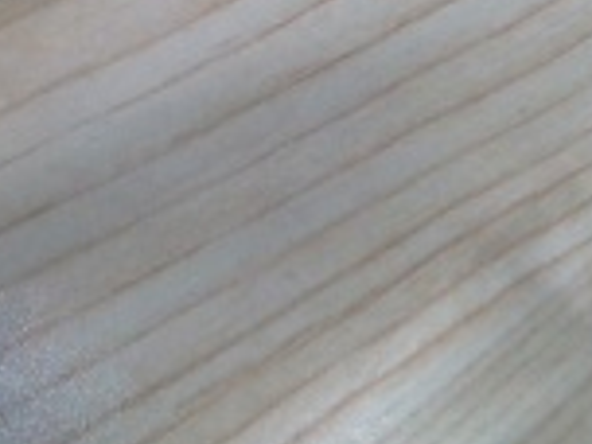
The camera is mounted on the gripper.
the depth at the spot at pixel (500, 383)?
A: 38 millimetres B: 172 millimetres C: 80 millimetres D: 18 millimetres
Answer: C
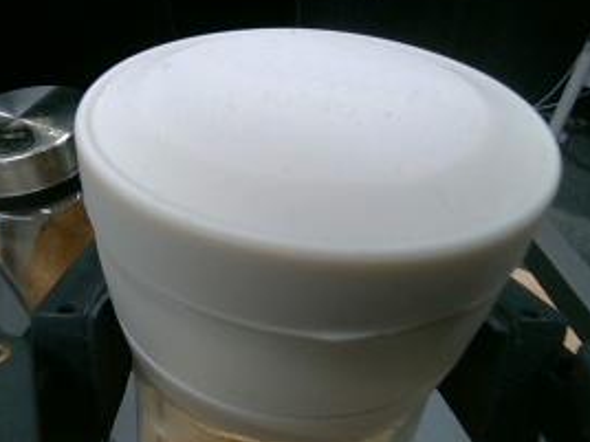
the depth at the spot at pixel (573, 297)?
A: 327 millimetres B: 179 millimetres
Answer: B
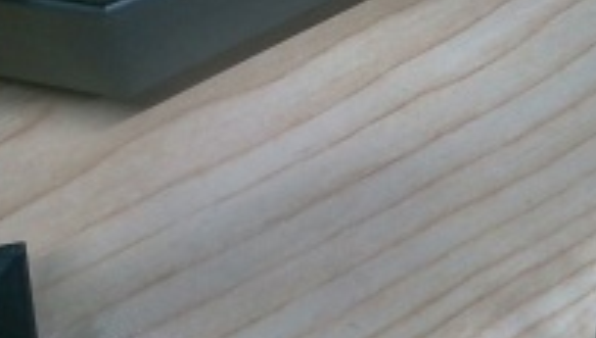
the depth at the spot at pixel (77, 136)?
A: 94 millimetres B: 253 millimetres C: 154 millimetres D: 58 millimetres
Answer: A
